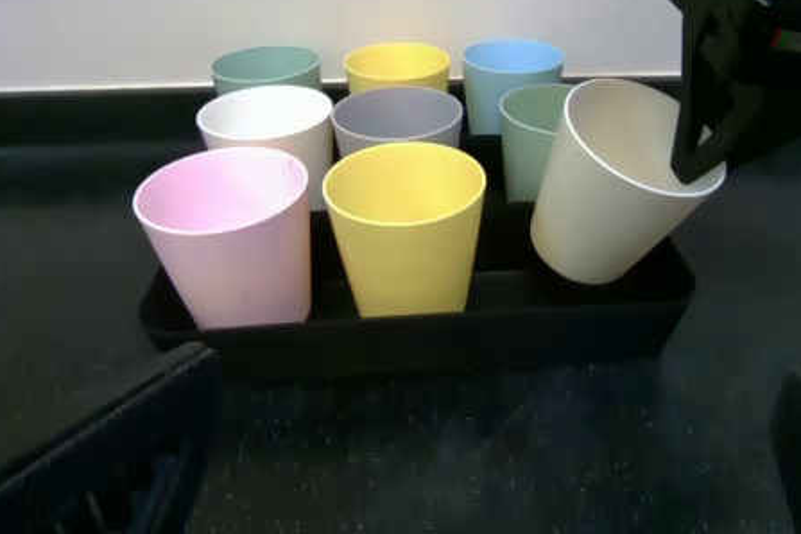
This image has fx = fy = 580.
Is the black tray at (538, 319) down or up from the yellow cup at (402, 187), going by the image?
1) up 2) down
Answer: 2
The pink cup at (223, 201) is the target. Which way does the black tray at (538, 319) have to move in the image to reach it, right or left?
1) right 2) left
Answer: 2
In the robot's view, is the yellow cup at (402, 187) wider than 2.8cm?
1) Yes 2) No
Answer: 1
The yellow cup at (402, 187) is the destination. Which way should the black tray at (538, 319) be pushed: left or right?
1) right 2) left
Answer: 2
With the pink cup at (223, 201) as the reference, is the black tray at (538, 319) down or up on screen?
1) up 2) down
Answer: 2
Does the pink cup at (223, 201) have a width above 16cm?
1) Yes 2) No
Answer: 2
